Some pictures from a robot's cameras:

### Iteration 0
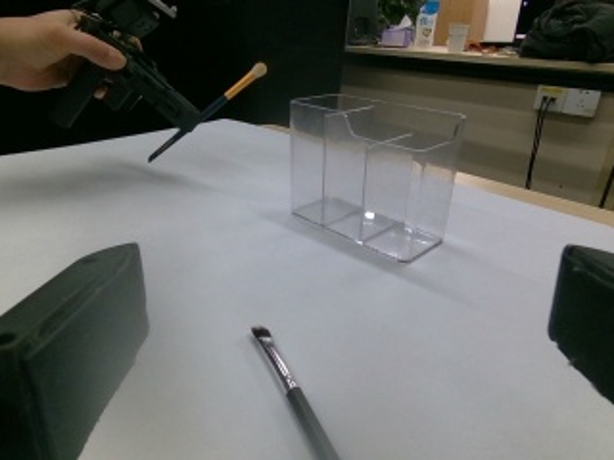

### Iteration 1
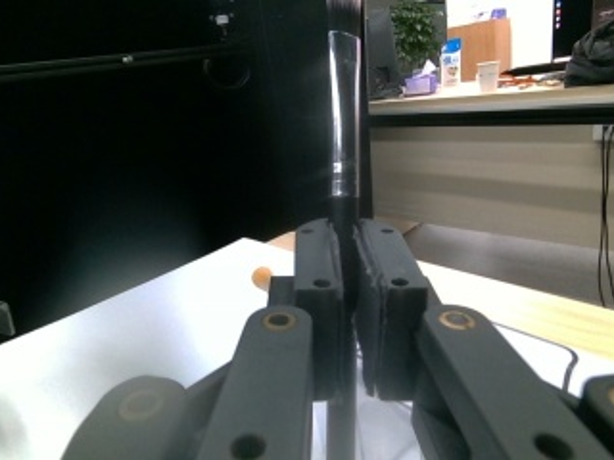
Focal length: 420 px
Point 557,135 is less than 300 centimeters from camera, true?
Yep.
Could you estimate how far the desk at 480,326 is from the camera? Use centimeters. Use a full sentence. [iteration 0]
The camera sees the desk at 480,326 at a depth of 24.2 centimeters.
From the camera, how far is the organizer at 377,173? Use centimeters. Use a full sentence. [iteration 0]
The distance between the lens and the organizer at 377,173 is 29.3 centimeters.
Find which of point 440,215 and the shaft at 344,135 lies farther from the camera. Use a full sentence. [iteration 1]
When point 440,215 and the shaft at 344,135 are compared by camera distance, the farther is point 440,215.
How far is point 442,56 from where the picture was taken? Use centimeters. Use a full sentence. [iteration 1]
The estimated depth of point 442,56 from the camera is 182.7 centimeters.
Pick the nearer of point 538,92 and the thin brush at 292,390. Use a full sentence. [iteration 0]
From the camera's viewpoint, the closer of point 538,92 and the thin brush at 292,390 is the thin brush at 292,390.
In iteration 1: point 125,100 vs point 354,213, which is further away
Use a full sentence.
Between point 354,213 and point 125,100, the one that lies farther from the camera is point 125,100.
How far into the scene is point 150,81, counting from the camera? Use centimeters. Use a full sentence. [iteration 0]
The camera is separated from point 150,81 by 39.9 centimeters.
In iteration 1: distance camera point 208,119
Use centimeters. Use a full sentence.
The distance between the camera and point 208,119 comes out to 143.0 centimeters.
